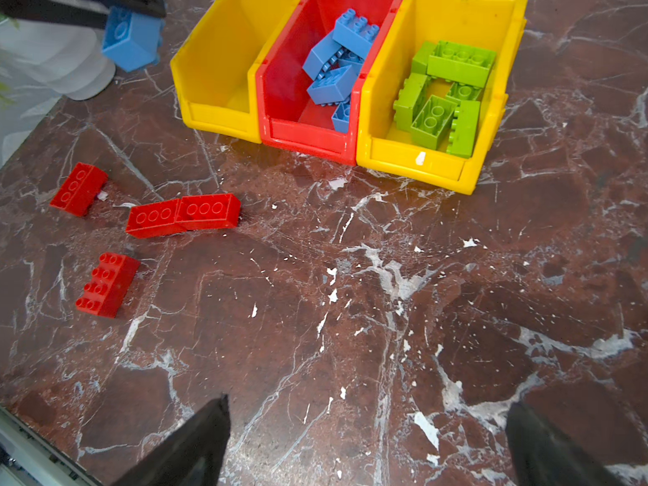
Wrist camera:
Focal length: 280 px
Sweeping your eyes right to left across the picture, which one do you see second, the green lego at [459, 63] or the studs-up red brick at [150, 221]?
the studs-up red brick
If this photo were printed as a transparency, would the green lego at [459, 63] appear on the right or left when viewed face-up?
right
Hand placement for shoving the studs-up red brick at [150, 221] away from the gripper: left or right side of it, from the camera's view?
right
